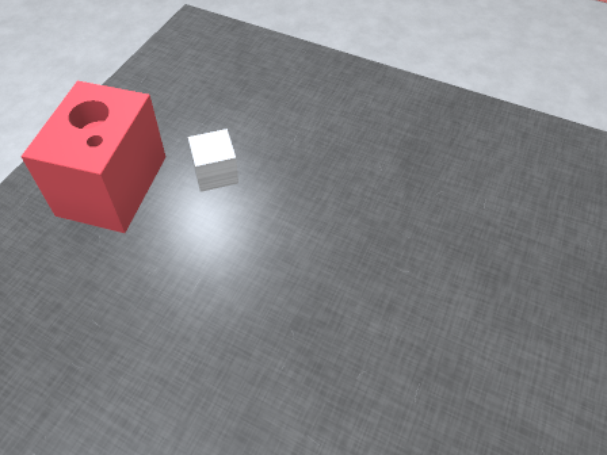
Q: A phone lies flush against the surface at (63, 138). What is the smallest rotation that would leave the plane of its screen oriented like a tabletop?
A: 0°.
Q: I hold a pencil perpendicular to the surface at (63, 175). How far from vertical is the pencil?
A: 90°.
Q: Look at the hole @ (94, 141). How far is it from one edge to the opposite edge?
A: 1.2 cm.
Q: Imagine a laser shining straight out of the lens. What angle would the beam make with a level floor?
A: 56°.
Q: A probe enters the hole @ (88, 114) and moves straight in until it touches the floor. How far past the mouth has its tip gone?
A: 2.3 cm.
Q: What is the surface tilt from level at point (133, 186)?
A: 90°.
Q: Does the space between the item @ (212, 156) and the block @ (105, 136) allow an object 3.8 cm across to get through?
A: No.
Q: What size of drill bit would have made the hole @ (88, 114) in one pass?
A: 3.1 cm.
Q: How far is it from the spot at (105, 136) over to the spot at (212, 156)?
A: 8.7 cm.
